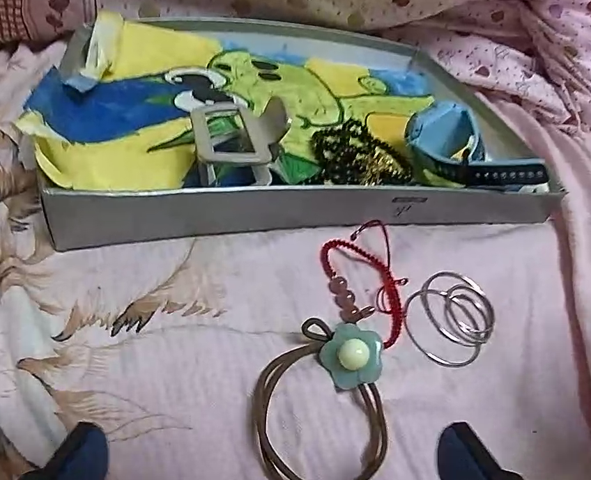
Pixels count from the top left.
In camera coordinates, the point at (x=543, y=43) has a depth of 0.438 m.
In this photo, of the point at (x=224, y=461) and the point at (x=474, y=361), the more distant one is the point at (x=474, y=361).
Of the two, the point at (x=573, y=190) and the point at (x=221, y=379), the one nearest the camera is the point at (x=221, y=379).
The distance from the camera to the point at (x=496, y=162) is 0.231 m.
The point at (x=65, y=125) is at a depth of 0.221 m.
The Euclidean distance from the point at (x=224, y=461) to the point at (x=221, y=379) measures 0.032 m.
